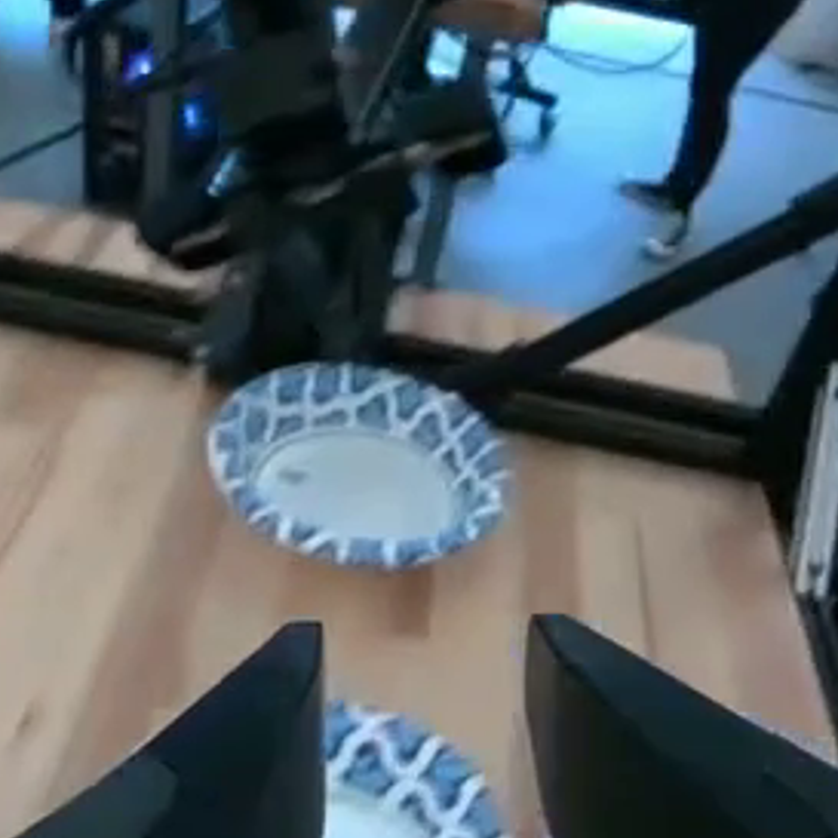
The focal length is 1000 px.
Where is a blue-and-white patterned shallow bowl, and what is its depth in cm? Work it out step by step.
Position in the image: (357, 452)
Opposite edges: (206, 440), (506, 490)
Size in the image = √((506 - 206)² + (490 - 440)²) = 304 px
True size ≈ 18.4 cm
Depth = focal length · true size / size in the image = 1000 · 18.4 / 304 = 60.5 cm
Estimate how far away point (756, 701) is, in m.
0.561
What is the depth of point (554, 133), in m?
3.692
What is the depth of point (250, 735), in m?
0.076
